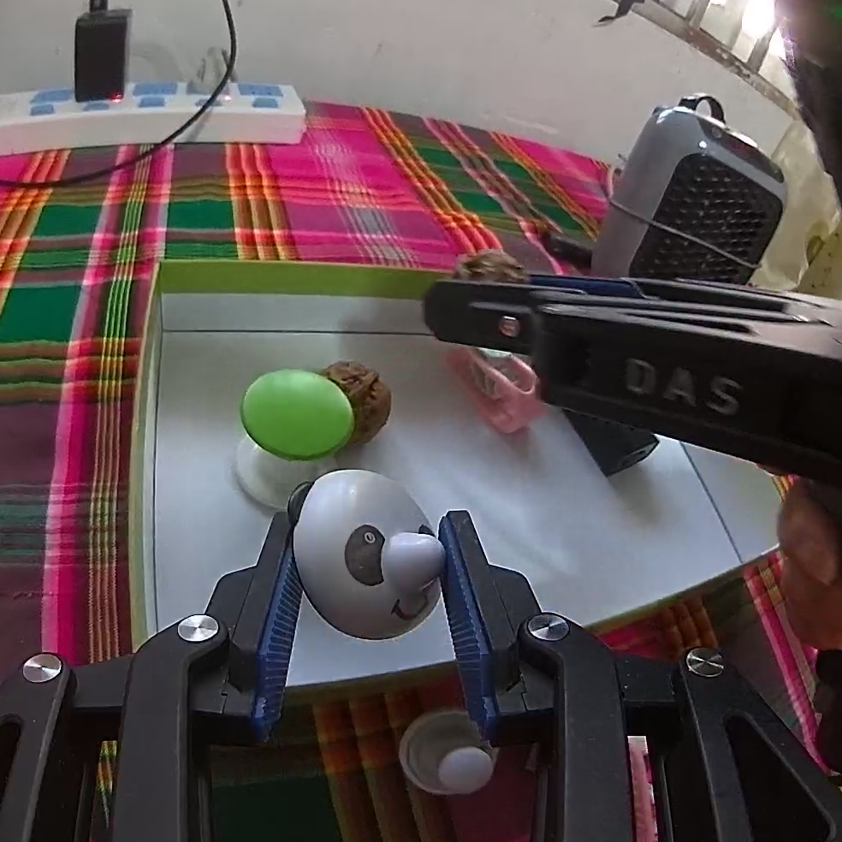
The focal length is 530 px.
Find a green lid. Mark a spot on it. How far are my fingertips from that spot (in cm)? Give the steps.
Where the fingertips would meet: at (368, 530), depth ≈ 13.1 cm
Green lid: at (296, 415), depth ≈ 14.9 cm
Ahead = object depth − fingertip depth = 14.9 − 13.1 = 1.8 cm
Right of the fingertips ≈ -2.1 cm
Down from the fingertips ≈ -2.9 cm
Distance = √(ahead² + right² + down²) = √(1.8² + (-2.1)² + (-2.9)²) = 4.0 cm
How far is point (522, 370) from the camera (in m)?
0.20
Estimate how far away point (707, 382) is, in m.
0.07
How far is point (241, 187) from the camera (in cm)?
29.1
